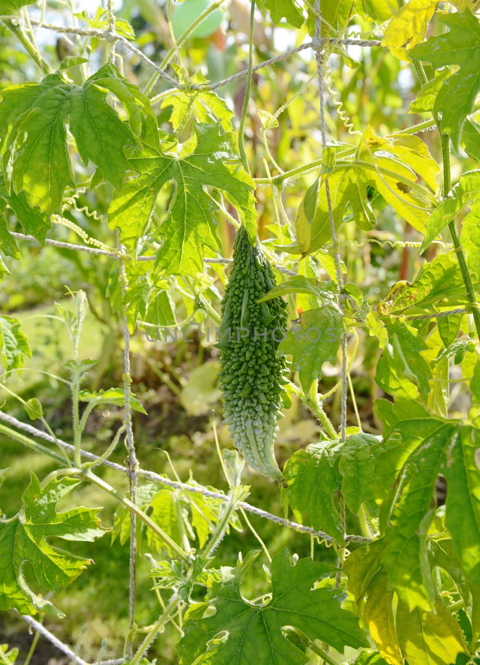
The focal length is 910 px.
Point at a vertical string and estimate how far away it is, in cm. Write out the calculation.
Position in the image: (130, 461)
Edge pixels: (117, 231), (130, 657)
Size in pixels = √((130 − 117)² + (657 − 231)²) = 426 px
Actual size ≈ 32.6 cm
Distance = focal length × actual size / size in pixels = 910 × 32.6 / 426 = 69.6 cm
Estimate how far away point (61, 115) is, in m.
0.56
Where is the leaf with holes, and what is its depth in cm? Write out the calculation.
Position in the image: (186, 197)
Edge pixels: (132, 250), (229, 133)
Size in pixels = √((229 − 132)² + (250 − 133)²) = 152 px
Actual size ≈ 9.7 cm
Distance = focal length × actual size / size in pixels = 910 × 9.7 / 152 = 58.1 cm
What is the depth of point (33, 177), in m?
0.57
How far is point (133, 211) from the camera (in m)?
0.59
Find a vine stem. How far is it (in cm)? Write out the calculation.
Position in the image: (320, 410)
Edge pixels: (311, 384), (333, 440)
Size in pixels = √((333 − 311)² + (440 − 384)²) = 60 px
Actual size ≈ 4.1 cm
Distance = focal length × actual size / size in pixels = 910 × 4.1 / 60 = 62.2 cm
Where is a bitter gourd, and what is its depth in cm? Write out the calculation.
Position in the image: (251, 355)
Edge pixels: (241, 226), (261, 474)
Size in pixels = √((261 − 241)² + (474 − 226)²) = 249 px
Actual size ≈ 15.7 cm
Distance = focal length × actual size / size in pixels = 910 × 15.7 / 249 = 57.4 cm
